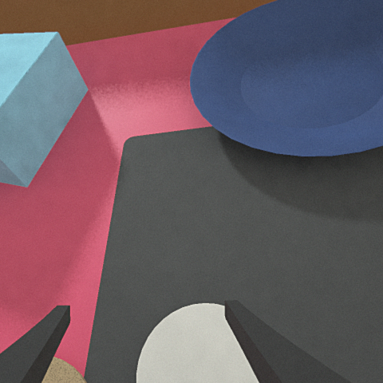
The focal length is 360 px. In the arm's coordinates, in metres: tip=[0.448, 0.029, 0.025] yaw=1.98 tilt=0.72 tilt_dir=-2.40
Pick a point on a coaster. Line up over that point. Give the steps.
Coaster: at (194, 349)
Going straight down, the gripper lands at: (190, 356)
Gap right in the picture ≈ 0.003 m
Gap up in the picture ≈ 0.003 m
Picture right, in the arm's axes = (cos(yaw), sin(yaw)) = (cos(1.98), sin(1.98)) = (-0.398, 0.917)
Picture up, in the arm's axes = (-sin(yaw), cos(yaw)) = (-0.917, -0.398)
Move = gap right · picture right + gap up · picture up = 0.003 · (-0.398, 0.917) + 0.003 · (-0.917, -0.398) = (-0.004, 0.002) m
New position = tip + move = (0.448, 0.029) + (-0.004, 0.002) = (0.444, 0.031) m
Length of the move = √((-0.004)² + 0.002²) = 0.004 m
Lined up before the move (within 0.02 m)? 0.004 < 0.02, so yes
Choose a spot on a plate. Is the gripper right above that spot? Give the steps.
Plate: at (327, 75)
Going straight down, the gripper lands at: (190, 356)
Gap right in the picture ≈ 0.148 m
Gap up in the picture ≈ 0.229 m
Picture right, in the arm's axes = (cos(yaw), sin(yaw)) = (cos(1.98), sin(1.98)) = (-0.398, 0.917)
Picture up, in the arm's axes = (-sin(yaw), cos(yaw)) = (-0.917, -0.398)
Move = gap right · picture right + gap up · picture up = 0.148 · (-0.398, 0.917) + 0.229 · (-0.917, -0.398) = (-0.269, 0.045) m
New position = tip + move = (0.448, 0.029) + (-0.269, 0.045) = (0.179, 0.074) m
Length of the move = √((-0.269)² + 0.045²) = 0.273 m
Lined up (within 0.02 m)? 0.273 ≥ 0.02, so no
